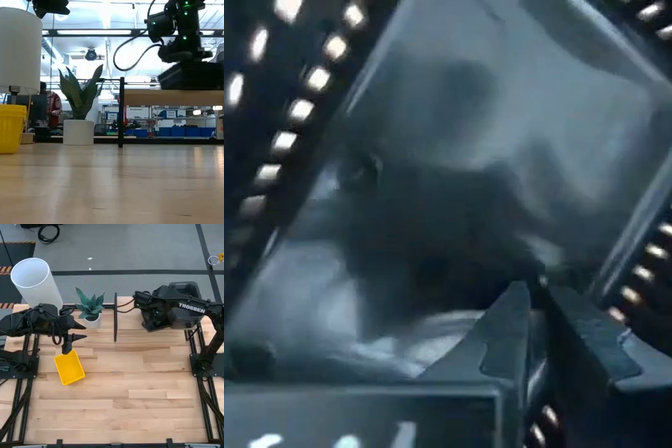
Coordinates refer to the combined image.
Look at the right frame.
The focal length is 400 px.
<question>what depth is the point at x=598, y=354 at
(Unit: centimeters)</question>
<answer>6.5cm.</answer>
<question>Compute the depth of the point at x=550, y=308 in camera coordinates. (Unit: centimeters)</question>
<answer>About 9.4cm.</answer>
<question>Looking at this photo, what's the depth of the point at x=513, y=299, in centimeters?</question>
<answer>9.0cm.</answer>
<question>What's the as-the-crow-flies distance from the point at x=513, y=299 to the point at x=598, y=354, in centimeters?</question>
<answer>roughly 2.8cm</answer>
<question>Estimate the distance from the camera to the point at x=650, y=422. (Unit: centimeters)</question>
<answer>Maybe 4.8cm.</answer>
